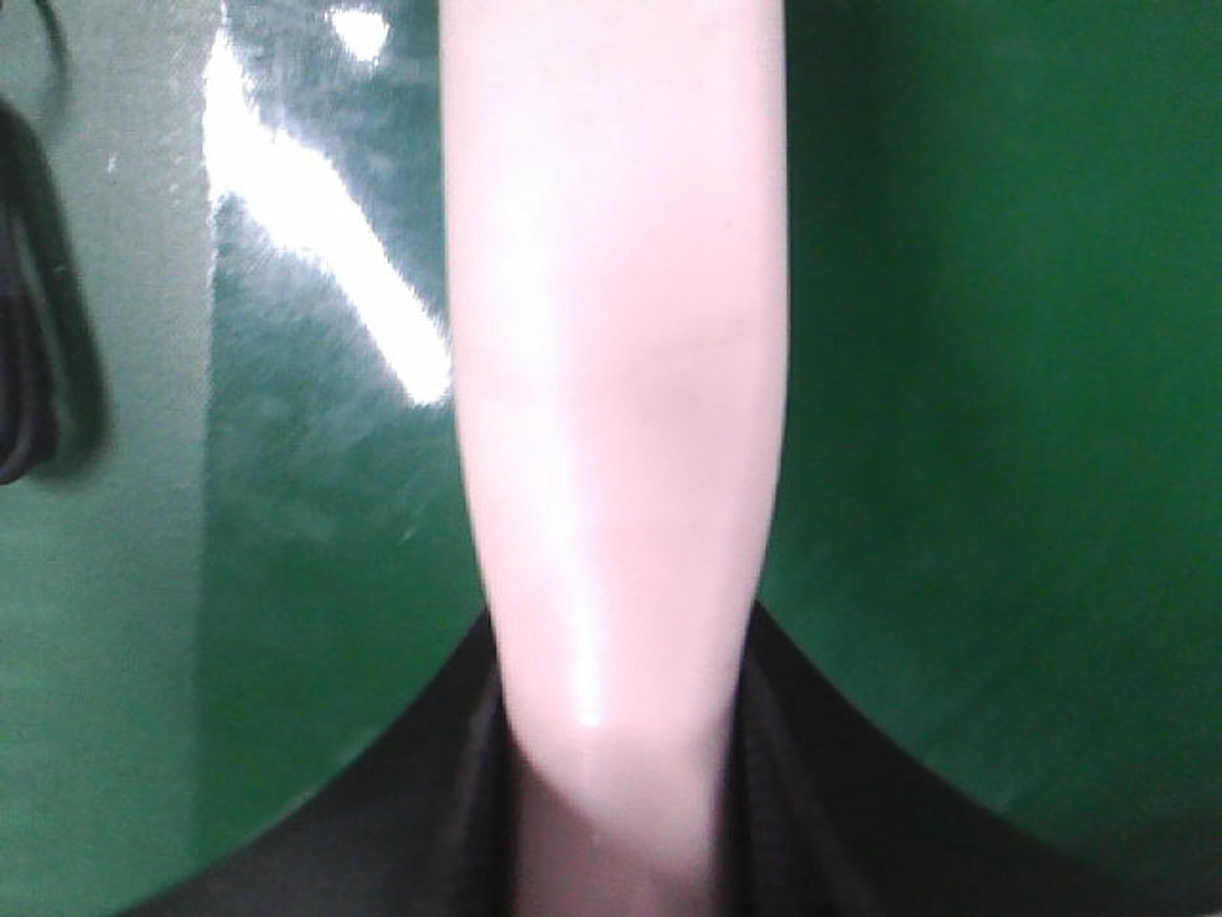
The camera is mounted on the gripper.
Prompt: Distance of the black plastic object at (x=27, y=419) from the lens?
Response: roughly 23.1 cm

